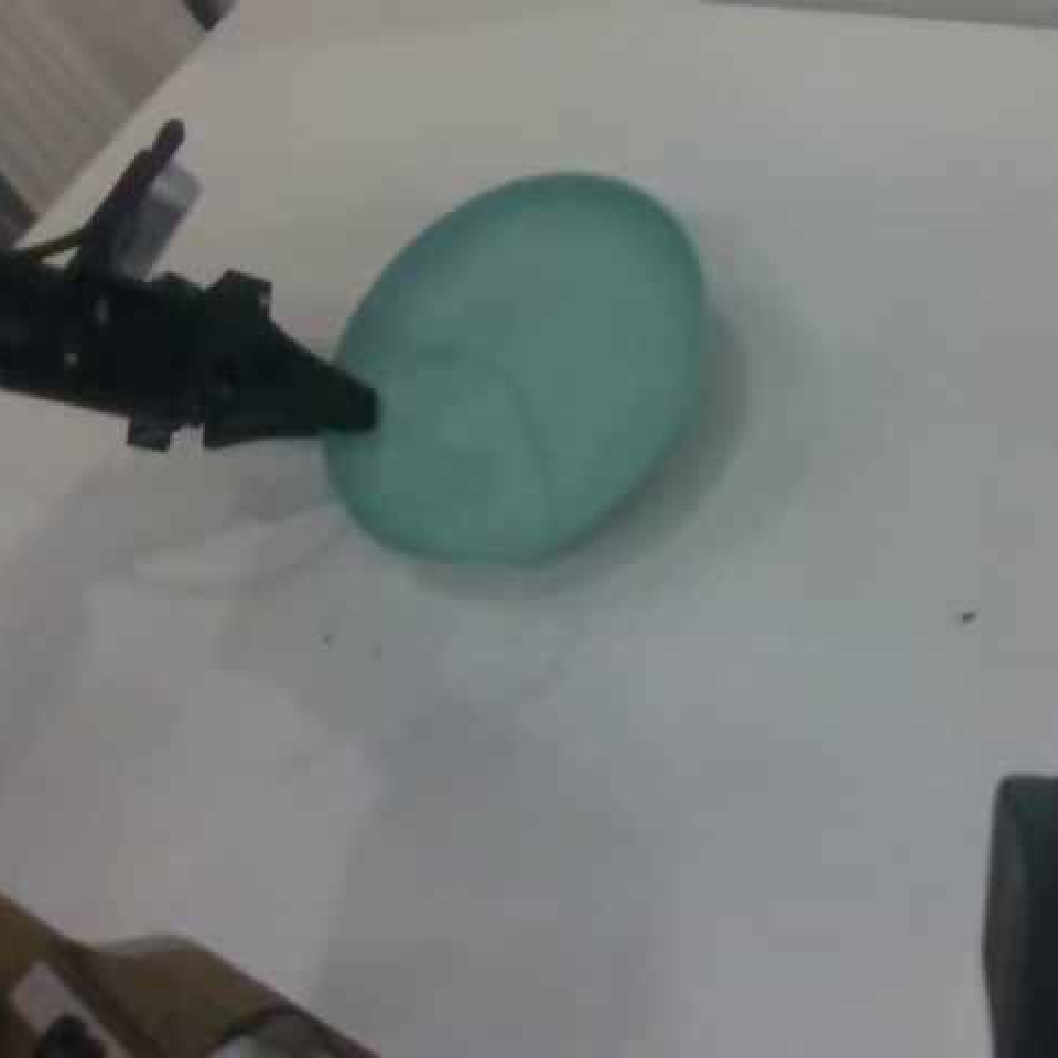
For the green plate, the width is 8in.
